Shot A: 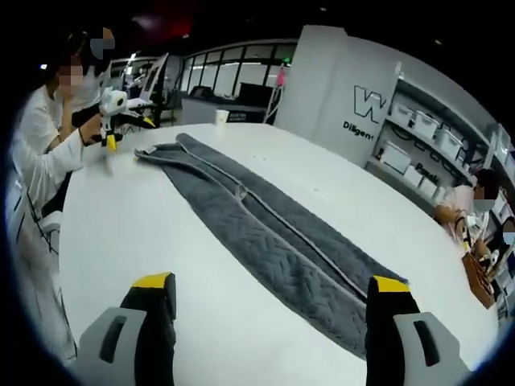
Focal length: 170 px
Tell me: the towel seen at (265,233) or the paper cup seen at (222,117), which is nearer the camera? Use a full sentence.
Measured from the camera, the closer of the towel seen at (265,233) and the paper cup seen at (222,117) is the towel.
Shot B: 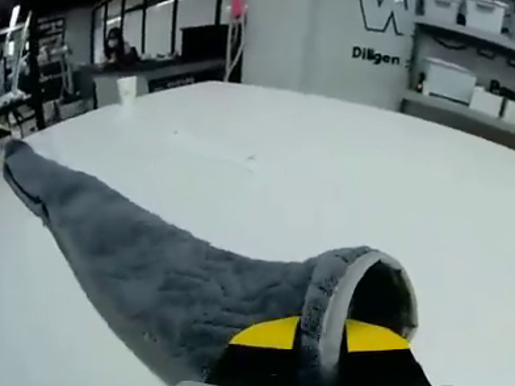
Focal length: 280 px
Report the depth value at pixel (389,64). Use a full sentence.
From where the picture was taken, pixel (389,64) is about 83.3 inches away.
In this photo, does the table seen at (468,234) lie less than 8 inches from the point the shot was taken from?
No.
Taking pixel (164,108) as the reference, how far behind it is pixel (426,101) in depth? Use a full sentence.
Behind pixel (164,108), at a greater camera distance, sits pixel (426,101), by 33.5 inches.
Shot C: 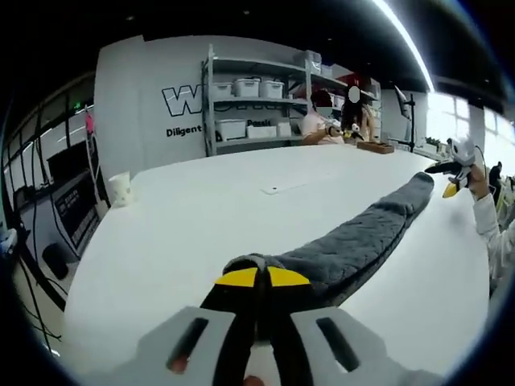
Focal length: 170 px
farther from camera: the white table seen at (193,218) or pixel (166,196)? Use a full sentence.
Between the white table seen at (193,218) and pixel (166,196), the more distant from the lens is pixel (166,196).
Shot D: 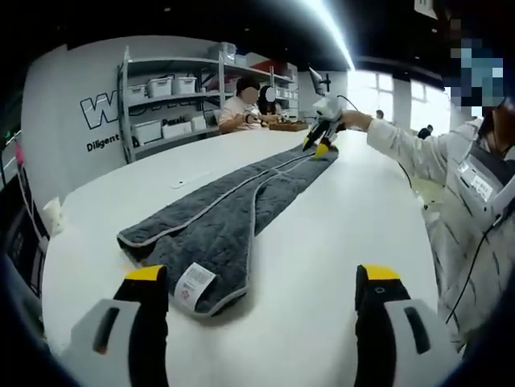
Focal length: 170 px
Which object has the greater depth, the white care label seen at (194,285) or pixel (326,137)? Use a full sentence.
Of the pair the white care label seen at (194,285) and pixel (326,137), the one farther out is pixel (326,137).
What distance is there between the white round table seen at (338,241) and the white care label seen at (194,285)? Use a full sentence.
The distance of the white round table seen at (338,241) from the white care label seen at (194,285) is about 7.9 inches.
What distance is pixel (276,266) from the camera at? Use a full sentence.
The camera depth at pixel (276,266) is 7.8 inches.
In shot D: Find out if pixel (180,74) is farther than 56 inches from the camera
Yes.
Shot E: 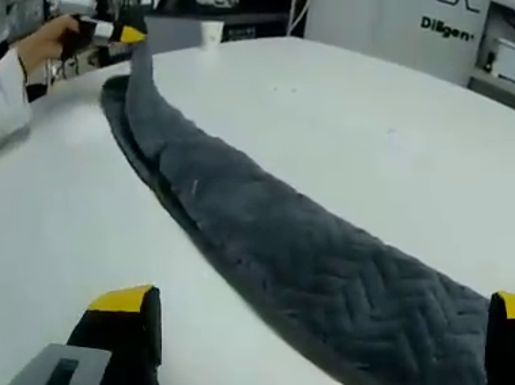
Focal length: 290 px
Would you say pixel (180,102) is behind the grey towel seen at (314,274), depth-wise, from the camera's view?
Yes.
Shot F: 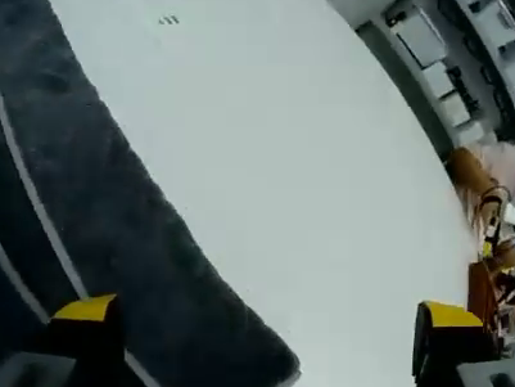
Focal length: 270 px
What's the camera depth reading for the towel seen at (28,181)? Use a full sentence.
Seen from the camera, the towel seen at (28,181) lies at a depth of 4.8 inches.
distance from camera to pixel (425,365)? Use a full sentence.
In this image, the depth of pixel (425,365) is roughly 2.5 inches.
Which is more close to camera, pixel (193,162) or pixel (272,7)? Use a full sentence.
From the camera's viewpoint, the closer of pixel (193,162) and pixel (272,7) is pixel (193,162).
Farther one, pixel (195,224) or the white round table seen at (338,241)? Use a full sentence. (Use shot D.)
Depth comparison of pixel (195,224) and the white round table seen at (338,241): the farther is pixel (195,224).
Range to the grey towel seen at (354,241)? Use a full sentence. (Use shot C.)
The camera sees the grey towel seen at (354,241) at a depth of 7.9 inches.
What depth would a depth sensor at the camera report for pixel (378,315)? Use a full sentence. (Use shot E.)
Judging by eye, pixel (378,315) is 5.9 inches from the camera.
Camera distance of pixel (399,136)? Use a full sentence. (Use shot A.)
The range from the camera to pixel (399,136) is 69.7 inches.
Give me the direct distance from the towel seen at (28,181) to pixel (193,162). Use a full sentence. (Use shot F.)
In the real scene, the towel seen at (28,181) and pixel (193,162) are separated by 4.9 inches, point to point.
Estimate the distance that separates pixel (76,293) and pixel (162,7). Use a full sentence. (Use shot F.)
Taking depth into account, pixel (76,293) and pixel (162,7) are 11.4 inches apart.
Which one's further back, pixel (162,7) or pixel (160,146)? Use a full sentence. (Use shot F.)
Given pixel (162,7) and pixel (160,146), the farther one from the lens is pixel (162,7).
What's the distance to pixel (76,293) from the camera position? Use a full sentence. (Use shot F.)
Relative to the camera, pixel (76,293) sits at a depth of 4.8 inches.
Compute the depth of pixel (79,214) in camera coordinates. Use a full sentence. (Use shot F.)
The distance from the camera to pixel (79,214) comes out to 5.4 inches.
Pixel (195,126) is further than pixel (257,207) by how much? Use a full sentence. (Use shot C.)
Subtracting the depth of pixel (257,207) from that of pixel (195,126) gives 76.3 inches.
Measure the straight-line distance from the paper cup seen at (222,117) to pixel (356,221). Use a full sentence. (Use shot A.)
The vector from the paper cup seen at (222,117) to pixel (356,221) has a length of 30.8 inches.
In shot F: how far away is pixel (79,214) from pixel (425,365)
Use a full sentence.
Pixel (425,365) and pixel (79,214) are 7.1 inches apart.
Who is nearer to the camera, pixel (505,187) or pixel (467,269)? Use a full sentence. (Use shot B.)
Between pixel (505,187) and pixel (467,269), the lens is nearest to pixel (467,269).
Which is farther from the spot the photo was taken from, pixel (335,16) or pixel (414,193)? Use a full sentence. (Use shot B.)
Of pixel (335,16) and pixel (414,193), the one farther from the camera is pixel (335,16).
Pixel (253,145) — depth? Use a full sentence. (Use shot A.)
Along the camera's viewing axis, pixel (253,145) is 26.2 inches out.
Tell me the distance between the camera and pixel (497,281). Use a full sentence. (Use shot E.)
The distance from the camera to pixel (497,281) is 7.1 inches.
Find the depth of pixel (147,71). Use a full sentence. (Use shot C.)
The camera sees pixel (147,71) at a depth of 61.6 inches.
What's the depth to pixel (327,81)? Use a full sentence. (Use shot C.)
The distance between the lens and pixel (327,81) is 98.9 inches.
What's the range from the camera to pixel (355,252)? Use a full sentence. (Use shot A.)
Pixel (355,252) is at a depth of 11.0 inches.
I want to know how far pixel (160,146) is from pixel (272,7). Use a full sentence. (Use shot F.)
In the real scene, pixel (160,146) and pixel (272,7) are separated by 14.1 inches, point to point.
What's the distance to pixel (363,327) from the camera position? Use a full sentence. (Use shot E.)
Pixel (363,327) has a depth from the camera of 5.8 inches.
